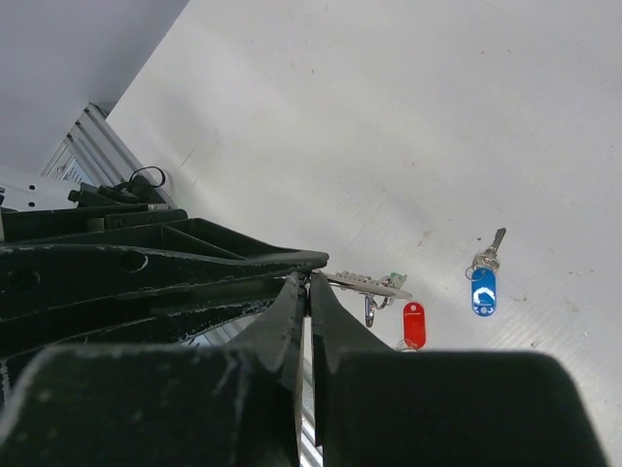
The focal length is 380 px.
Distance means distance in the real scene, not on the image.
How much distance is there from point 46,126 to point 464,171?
0.700 m

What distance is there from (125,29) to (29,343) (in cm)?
69.7

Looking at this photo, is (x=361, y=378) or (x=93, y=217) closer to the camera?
(x=361, y=378)

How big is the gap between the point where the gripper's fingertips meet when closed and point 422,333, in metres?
0.291

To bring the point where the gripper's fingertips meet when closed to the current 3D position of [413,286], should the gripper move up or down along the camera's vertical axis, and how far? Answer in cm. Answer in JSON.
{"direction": "down", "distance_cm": 3.7}

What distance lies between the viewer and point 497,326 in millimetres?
375

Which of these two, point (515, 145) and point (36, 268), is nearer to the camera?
point (36, 268)

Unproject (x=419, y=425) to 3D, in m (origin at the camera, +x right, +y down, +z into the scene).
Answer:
(0.009, 0.015, 0.030)

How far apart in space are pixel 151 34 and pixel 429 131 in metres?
0.551

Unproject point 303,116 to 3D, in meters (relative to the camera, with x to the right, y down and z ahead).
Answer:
(-0.012, -0.159, 0.502)

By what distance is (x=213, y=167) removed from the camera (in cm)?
55.0

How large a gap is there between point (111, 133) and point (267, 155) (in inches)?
12.79

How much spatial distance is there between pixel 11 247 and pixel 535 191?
1.370 ft

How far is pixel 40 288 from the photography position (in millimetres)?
119

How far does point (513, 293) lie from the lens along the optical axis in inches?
14.74

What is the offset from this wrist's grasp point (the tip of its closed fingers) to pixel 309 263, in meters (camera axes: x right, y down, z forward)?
(0.000, -0.006, 0.015)

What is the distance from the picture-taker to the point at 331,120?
485 mm

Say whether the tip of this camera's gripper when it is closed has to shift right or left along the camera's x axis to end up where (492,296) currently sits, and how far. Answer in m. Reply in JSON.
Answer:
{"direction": "right", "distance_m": 0.183}

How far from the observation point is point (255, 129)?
53.0 cm

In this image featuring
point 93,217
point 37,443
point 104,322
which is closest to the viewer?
point 37,443

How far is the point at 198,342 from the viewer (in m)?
0.511

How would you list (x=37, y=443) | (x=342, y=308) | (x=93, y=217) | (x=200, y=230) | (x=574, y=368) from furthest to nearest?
(x=574, y=368) → (x=200, y=230) → (x=93, y=217) → (x=342, y=308) → (x=37, y=443)

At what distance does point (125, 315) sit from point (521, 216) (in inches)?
14.79

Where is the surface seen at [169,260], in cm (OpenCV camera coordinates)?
(-5.4, 0.9, 14.4)

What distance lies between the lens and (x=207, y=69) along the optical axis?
0.584 meters

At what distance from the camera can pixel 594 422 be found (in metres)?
0.334

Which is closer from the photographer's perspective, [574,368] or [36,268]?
[36,268]
